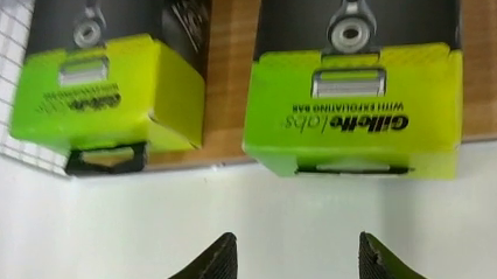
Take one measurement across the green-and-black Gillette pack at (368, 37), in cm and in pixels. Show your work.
Physical size ≈ 9.5 cm
Endpoints: (257, 36), (460, 39)
Size in the image = sqrt((460 - 257)^2 + (39 - 36)^2) = 203 px
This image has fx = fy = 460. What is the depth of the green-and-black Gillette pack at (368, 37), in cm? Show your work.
Depth = focal length * physical size / size in the image = 460 * 9.5 / 203 = 21.5 cm
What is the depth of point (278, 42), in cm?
22.1
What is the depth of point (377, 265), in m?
0.11
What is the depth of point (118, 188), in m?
0.31
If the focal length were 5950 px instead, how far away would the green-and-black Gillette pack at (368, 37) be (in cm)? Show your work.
Depth = focal length * physical size / size in the image = 5950 * 9.5 / 203 = 278.4 cm
